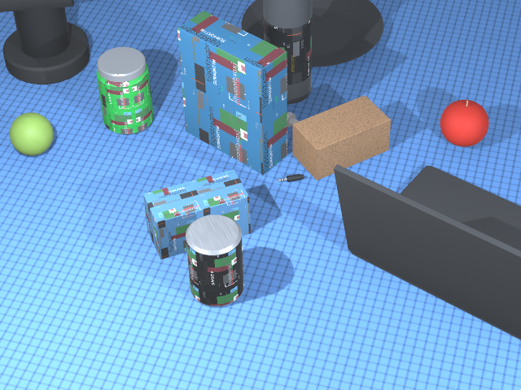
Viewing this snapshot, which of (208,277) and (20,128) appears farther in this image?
(20,128)

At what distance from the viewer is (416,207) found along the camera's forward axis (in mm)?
1410

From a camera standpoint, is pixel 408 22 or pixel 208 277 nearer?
pixel 208 277

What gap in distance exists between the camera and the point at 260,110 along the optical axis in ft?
5.44

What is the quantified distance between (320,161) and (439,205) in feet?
0.61

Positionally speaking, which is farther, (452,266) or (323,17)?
(323,17)

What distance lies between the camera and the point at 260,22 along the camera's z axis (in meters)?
2.02

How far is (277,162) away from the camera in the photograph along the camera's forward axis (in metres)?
1.76

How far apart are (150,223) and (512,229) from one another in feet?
1.69

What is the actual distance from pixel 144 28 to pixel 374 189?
2.426 ft

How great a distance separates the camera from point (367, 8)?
2.03 m

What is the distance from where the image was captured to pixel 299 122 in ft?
5.71

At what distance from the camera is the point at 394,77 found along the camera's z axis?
6.282 feet

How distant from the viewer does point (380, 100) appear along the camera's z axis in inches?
73.72

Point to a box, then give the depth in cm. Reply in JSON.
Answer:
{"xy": [194, 205], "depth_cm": 159.5}

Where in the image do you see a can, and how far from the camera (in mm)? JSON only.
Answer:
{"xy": [215, 260], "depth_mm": 1492}

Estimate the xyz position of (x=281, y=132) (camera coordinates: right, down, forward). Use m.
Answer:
(0.031, -0.094, 1.732)

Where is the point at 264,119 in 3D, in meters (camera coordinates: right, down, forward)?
(0.007, -0.110, 1.677)

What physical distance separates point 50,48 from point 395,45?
584 mm
